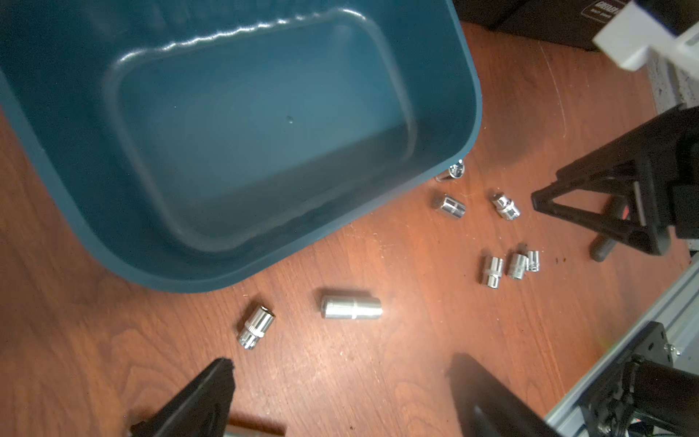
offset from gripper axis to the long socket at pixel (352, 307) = right: 5 mm, down: 54 mm
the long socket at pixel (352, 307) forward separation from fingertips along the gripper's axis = 80 mm
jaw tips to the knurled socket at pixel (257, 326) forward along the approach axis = 58 mm
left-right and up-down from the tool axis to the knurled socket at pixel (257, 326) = left: 61 mm, down: 48 mm
